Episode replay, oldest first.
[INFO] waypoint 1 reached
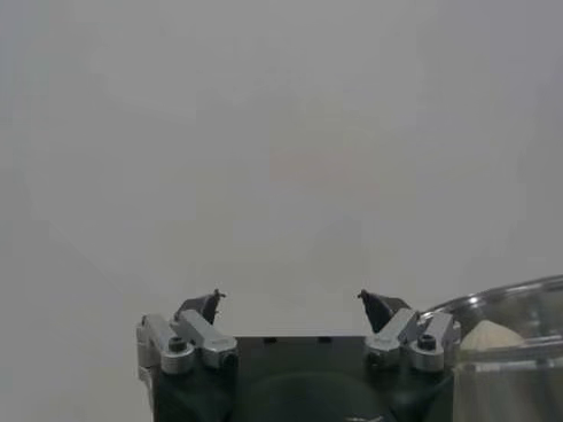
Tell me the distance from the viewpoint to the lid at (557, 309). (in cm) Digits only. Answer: 46.9
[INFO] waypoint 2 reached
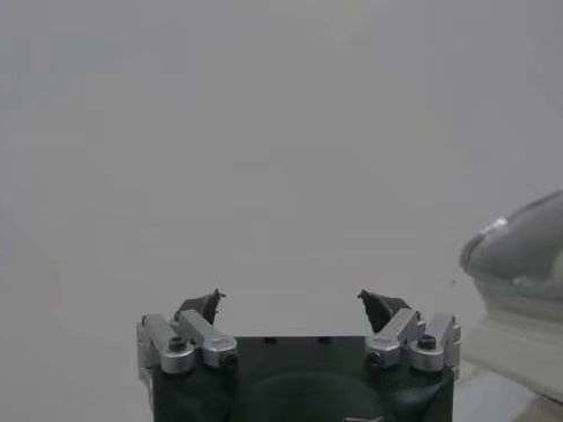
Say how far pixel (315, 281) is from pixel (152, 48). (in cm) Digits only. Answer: 34.2
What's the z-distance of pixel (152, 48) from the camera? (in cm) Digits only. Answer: 43.3
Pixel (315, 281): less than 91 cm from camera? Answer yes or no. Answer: yes
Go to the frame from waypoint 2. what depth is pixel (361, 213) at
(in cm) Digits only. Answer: 49.0
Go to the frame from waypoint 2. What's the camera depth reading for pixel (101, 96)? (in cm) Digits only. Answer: 42.5
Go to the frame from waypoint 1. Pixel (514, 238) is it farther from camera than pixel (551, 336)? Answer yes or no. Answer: yes
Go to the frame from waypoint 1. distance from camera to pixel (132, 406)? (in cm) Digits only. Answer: 60.3
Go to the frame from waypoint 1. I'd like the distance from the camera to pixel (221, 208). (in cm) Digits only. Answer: 59.8
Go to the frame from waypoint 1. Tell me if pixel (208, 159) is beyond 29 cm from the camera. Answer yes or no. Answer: yes
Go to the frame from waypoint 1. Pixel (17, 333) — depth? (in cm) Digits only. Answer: 58.3
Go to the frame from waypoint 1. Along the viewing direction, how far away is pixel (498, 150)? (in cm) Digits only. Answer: 63.5
